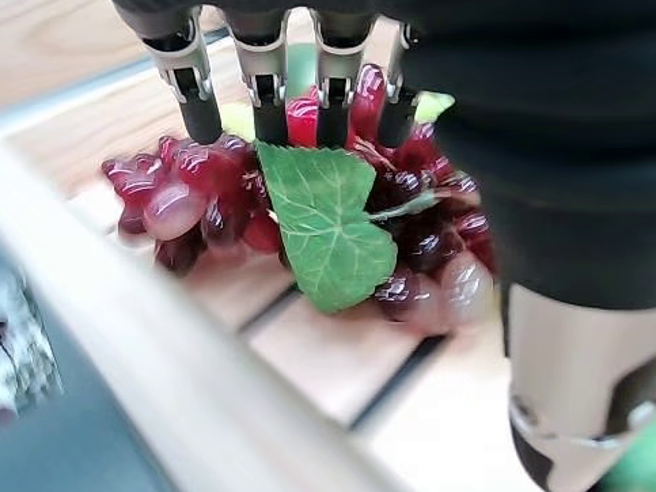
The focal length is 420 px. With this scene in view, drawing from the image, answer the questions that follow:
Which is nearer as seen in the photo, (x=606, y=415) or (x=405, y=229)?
(x=606, y=415)

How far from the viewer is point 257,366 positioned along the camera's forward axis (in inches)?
4.42

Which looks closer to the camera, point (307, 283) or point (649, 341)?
point (649, 341)

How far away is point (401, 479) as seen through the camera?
0.435 feet

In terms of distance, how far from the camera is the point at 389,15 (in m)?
0.060

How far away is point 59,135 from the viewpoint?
263 mm

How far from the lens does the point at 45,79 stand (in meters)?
0.261

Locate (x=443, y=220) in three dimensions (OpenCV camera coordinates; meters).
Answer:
(0.046, -0.010, 0.172)

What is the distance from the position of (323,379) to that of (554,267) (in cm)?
11.7

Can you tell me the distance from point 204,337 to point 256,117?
0.085m

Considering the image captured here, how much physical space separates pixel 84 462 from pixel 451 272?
161mm

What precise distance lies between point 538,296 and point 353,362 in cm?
11.0

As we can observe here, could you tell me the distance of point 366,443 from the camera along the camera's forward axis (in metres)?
0.142

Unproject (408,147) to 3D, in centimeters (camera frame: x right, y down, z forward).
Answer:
(3.2, -3.9, 17.4)

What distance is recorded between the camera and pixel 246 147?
0.180 metres

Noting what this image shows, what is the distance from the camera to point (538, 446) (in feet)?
0.246

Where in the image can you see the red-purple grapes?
[201,196]

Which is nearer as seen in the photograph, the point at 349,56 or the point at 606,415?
the point at 606,415
